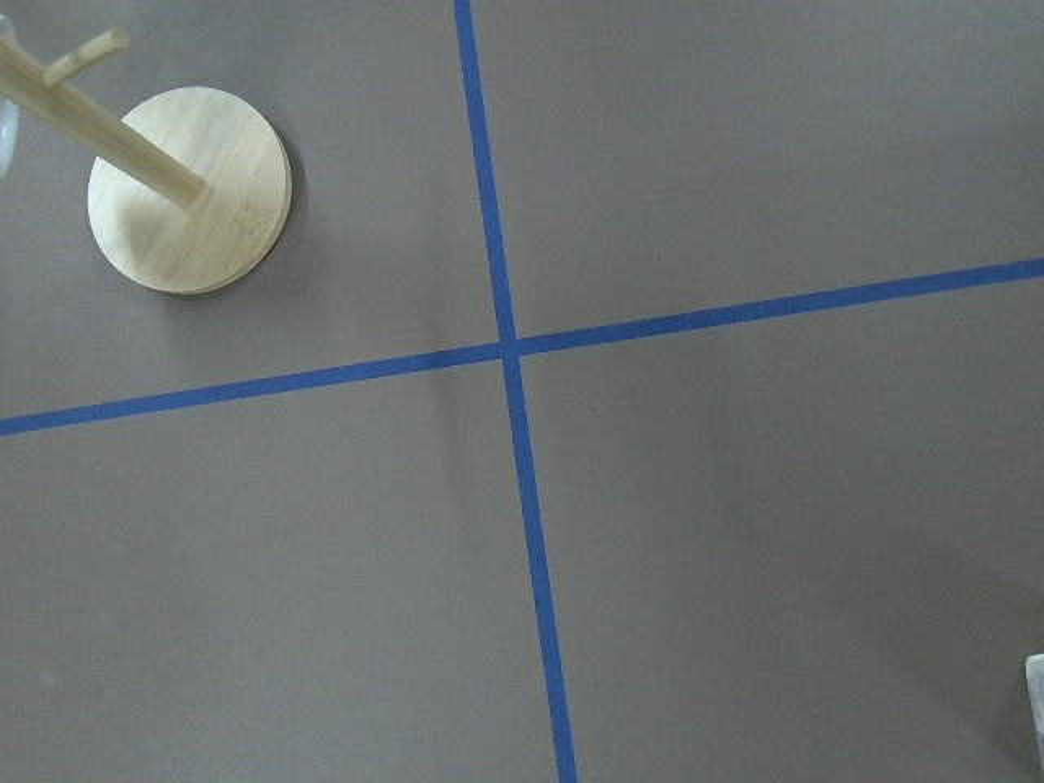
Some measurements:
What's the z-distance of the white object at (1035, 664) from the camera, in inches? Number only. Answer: 15.4
